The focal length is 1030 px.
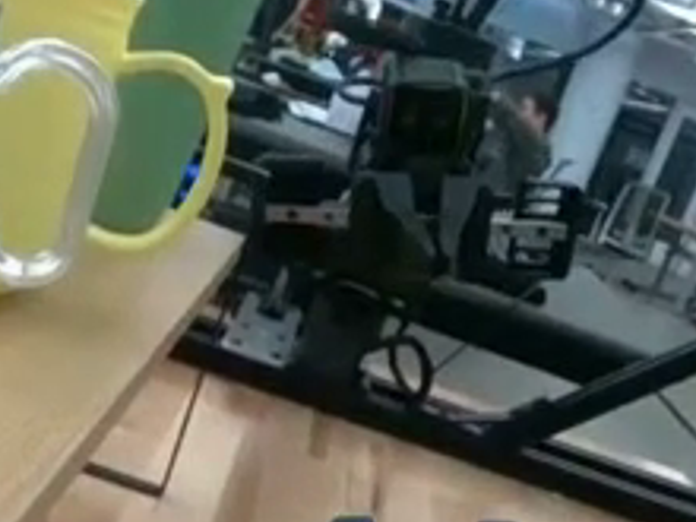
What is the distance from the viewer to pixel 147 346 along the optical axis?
1.033 feet

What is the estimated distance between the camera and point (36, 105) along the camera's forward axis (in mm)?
269

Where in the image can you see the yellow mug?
(58, 23)

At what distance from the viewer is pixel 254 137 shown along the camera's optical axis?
122.8 centimetres

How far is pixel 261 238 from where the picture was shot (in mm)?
744

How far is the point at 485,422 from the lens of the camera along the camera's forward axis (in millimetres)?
787

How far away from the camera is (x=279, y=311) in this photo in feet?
2.55

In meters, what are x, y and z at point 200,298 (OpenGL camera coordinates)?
(-0.056, -0.015, -0.392)

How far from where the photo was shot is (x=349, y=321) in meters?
0.79

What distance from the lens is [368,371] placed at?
2.565ft
